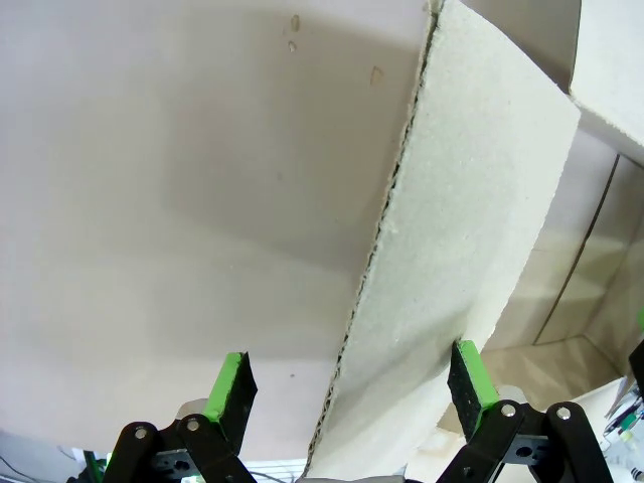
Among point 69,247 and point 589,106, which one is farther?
point 69,247

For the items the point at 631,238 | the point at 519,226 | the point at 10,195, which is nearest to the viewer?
the point at 519,226

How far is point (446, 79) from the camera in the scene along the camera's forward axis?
2.91 inches

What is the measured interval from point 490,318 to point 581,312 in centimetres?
35.1

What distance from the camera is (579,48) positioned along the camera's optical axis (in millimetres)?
121

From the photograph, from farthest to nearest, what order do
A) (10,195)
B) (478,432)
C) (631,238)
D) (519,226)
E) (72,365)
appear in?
(631,238), (72,365), (10,195), (519,226), (478,432)

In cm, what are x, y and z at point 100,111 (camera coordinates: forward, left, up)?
(17.3, 12.8, 7.8)

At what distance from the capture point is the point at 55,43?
0.145 metres

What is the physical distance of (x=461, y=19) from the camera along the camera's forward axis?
0.222ft

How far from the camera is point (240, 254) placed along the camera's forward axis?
0.239 m

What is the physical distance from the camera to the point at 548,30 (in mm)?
203

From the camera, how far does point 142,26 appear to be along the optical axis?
157 mm

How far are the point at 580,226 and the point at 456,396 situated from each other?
293mm

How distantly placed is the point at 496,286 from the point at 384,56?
0.484ft

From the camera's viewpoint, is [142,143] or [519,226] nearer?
[519,226]

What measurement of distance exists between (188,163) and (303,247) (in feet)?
0.308

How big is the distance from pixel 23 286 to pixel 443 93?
11.49 inches

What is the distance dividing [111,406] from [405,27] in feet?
1.271

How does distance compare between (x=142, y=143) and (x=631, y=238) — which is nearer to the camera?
(x=142, y=143)

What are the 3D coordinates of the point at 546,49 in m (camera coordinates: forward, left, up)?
(0.210, -0.170, 0.149)

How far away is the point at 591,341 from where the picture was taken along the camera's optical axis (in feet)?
1.316

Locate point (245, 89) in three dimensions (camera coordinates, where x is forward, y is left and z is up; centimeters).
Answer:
(19.0, 4.3, 8.9)

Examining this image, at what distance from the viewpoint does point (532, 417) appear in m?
0.089
